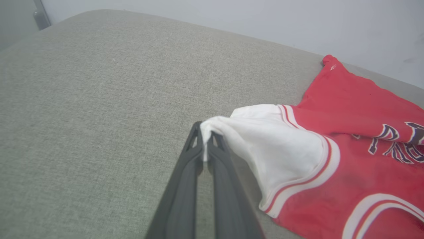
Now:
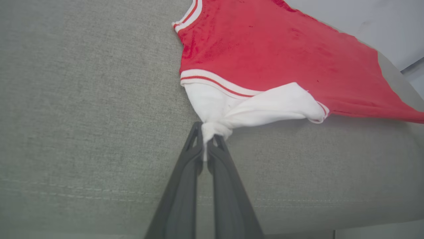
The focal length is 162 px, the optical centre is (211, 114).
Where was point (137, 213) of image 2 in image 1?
out of view
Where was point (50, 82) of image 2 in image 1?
[82, 189]
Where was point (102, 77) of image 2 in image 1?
[133, 181]
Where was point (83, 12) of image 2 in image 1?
[121, 101]
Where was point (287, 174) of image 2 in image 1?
out of view
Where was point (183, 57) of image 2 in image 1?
hidden
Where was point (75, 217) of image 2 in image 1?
out of view
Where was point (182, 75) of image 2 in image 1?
hidden
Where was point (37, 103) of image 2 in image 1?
[66, 217]
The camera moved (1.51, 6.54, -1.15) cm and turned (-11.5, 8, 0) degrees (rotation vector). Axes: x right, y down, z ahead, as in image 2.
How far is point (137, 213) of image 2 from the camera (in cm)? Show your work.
In image 1: out of view, so can't triangulate
Depth by eye ~ 12.6 cm
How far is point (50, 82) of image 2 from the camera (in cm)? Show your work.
In image 1: (82, 189)
Lens distortion: too large to triangulate
Depth by eye ~ 13.5 cm
